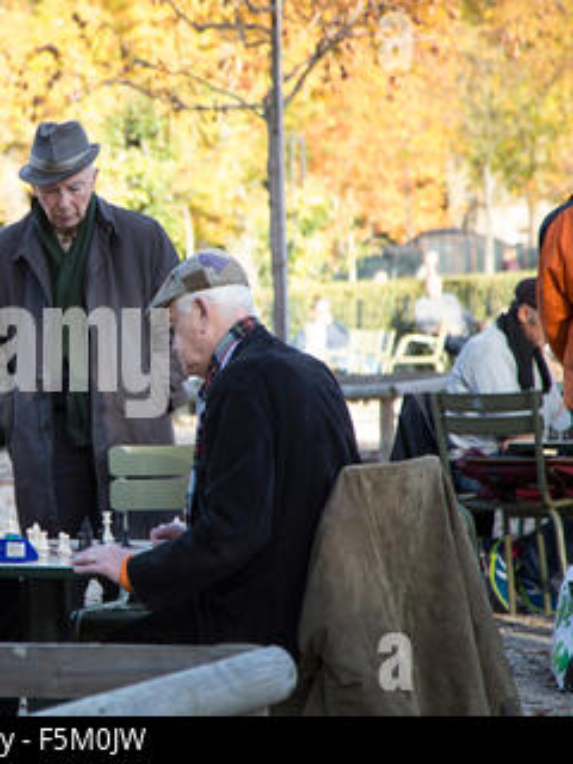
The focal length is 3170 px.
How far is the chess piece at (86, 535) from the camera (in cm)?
935.5
